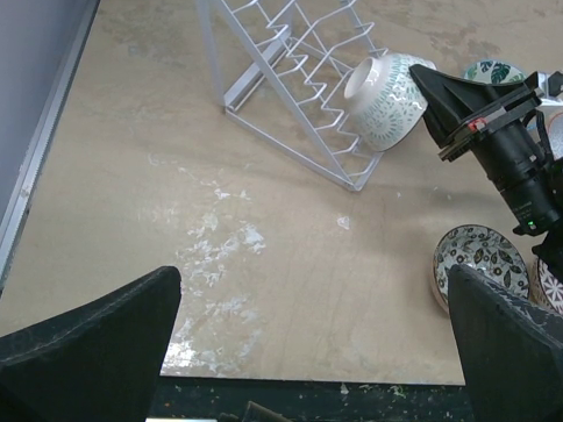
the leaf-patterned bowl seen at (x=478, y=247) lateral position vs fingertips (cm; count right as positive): +17.7
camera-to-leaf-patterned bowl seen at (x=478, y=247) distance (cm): 53.9
